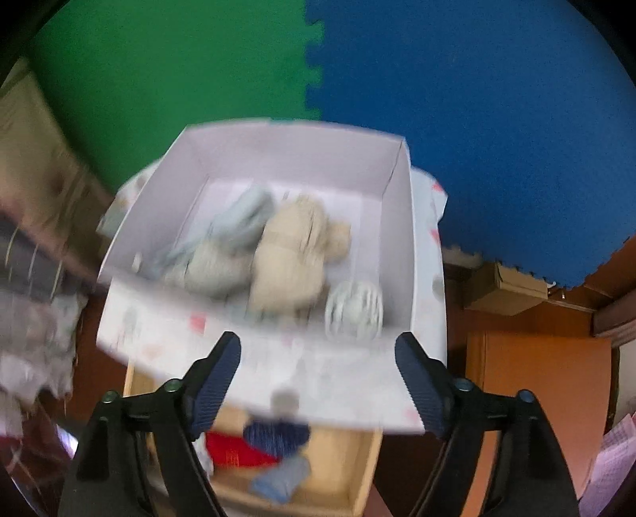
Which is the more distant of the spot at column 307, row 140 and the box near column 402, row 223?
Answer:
The spot at column 307, row 140.
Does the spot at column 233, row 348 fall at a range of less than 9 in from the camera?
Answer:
Yes.
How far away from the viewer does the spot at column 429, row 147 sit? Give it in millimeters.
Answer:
371 mm.
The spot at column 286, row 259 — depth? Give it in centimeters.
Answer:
23.6 cm.
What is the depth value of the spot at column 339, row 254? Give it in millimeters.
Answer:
294 mm.
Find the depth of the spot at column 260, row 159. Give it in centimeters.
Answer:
31.8 cm.
